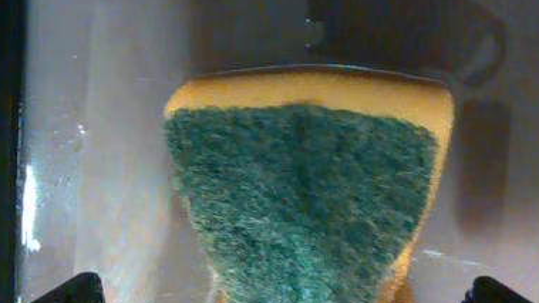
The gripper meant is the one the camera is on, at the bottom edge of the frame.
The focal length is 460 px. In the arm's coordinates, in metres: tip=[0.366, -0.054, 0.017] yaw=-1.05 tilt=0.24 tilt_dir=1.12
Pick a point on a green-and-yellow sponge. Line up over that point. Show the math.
Green-and-yellow sponge: pixel (303, 214)
Where the gripper would land: (280, 299)
Gap right in the picture ≈ 0.004 m
Gap up in the picture ≈ 0.022 m
Picture right, in the arm's axes = (cos(yaw), sin(yaw)) = (cos(-1.05), sin(-1.05)) = (0.498, -0.867)
Picture up, in the arm's axes = (-sin(yaw), cos(yaw)) = (0.867, 0.498)
Move = gap right × picture right + gap up × picture up = 0.004 × (0.498, -0.867) + 0.022 × (0.867, 0.498) = (0.021, 0.007) m
Goal = tip + move = (0.366, -0.054) + (0.021, 0.007) = (0.387, -0.047) m
Length of the move = √(0.021² + 0.007²) = 0.022 m
Already lined up (within 0.02 m)? 0.022 ≥ 0.02, so no
